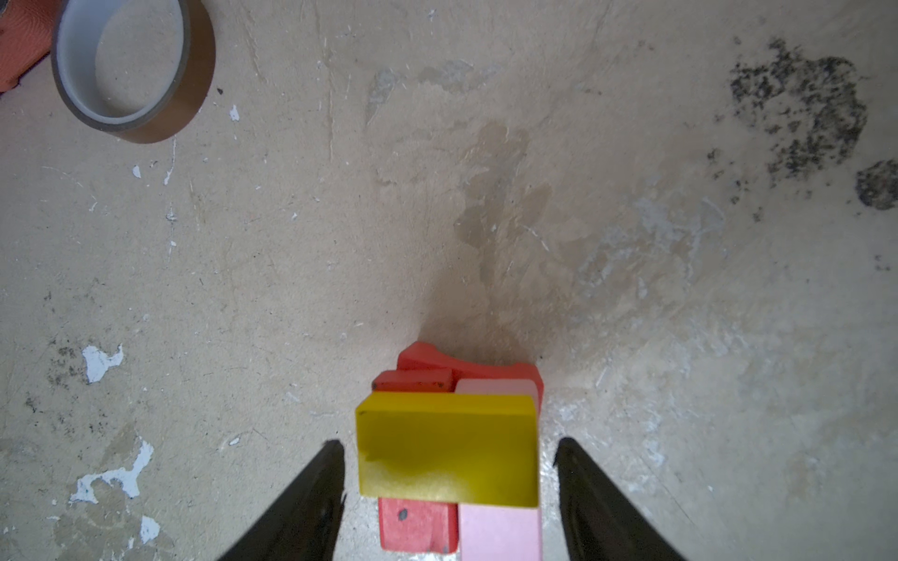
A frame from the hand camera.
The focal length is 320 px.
Query: How far sideways, vertically and forward or back is the tape from the tool tip? Reply in plain English.
Result: That's 165 mm left, 79 mm up and 131 mm forward.
Query: I want to know the distance between the gripper fingertips and the yellow block. Reply in plain English.
Result: I'd put it at 7 mm.
